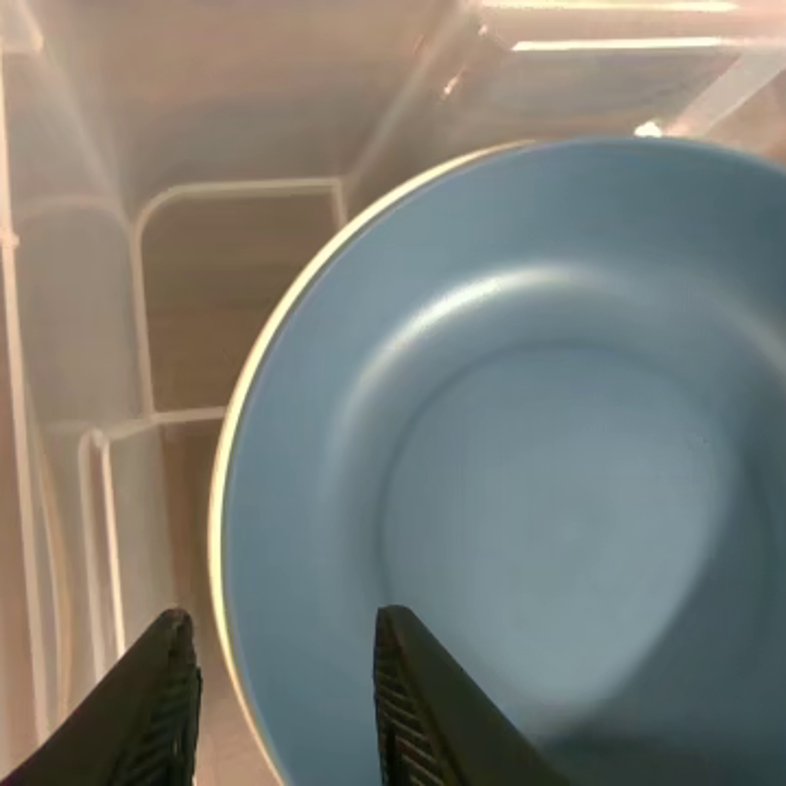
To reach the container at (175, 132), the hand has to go left.
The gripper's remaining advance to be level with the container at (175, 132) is 18.1 cm.
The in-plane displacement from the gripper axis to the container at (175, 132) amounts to 3.9 cm left and 4.7 cm up.
